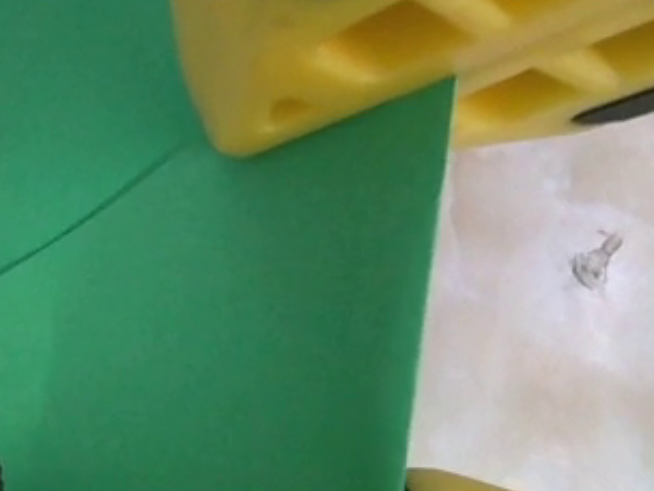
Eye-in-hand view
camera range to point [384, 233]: 0.086 m.
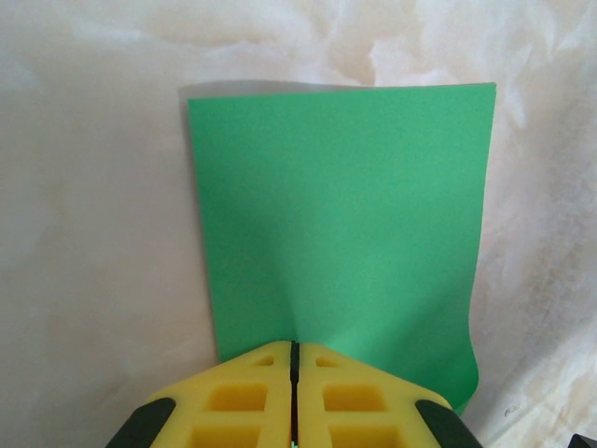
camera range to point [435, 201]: 0.109 m.
